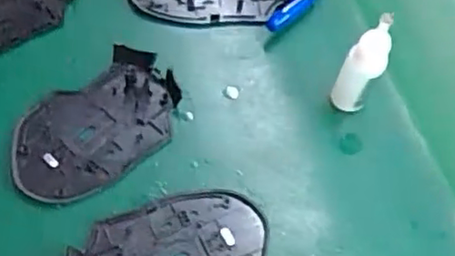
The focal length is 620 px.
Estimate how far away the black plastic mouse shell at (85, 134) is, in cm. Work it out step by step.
Edge pixels: (15, 187), (172, 71)
True size ≈ 12.4 cm
Size in the image = √((172 - 15)² + (187 - 71)²) = 195 px
Depth = focal length · true size / size in the image = 620 · 12.4 / 195 = 39.4 cm
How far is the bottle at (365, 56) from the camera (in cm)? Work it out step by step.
Edge pixels: (393, 15), (334, 108)
True size ≈ 6.4 cm
Size in the image = √((393 - 334)² + (108 - 15)²) = 110 px
Depth = focal length · true size / size in the image = 620 · 6.4 / 110 = 36.1 cm
